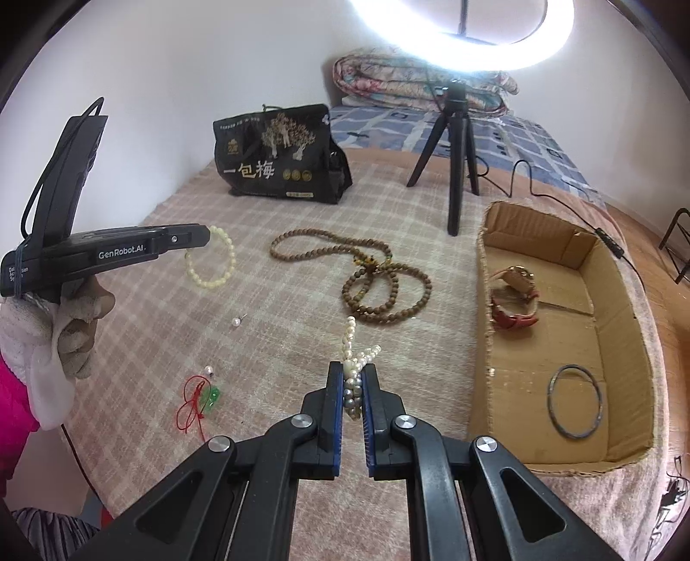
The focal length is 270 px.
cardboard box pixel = [487, 345]
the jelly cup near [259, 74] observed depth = Not in view.
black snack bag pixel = [280, 156]
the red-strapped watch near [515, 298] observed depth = 0.233 m.
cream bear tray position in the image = No cream bear tray in this image.
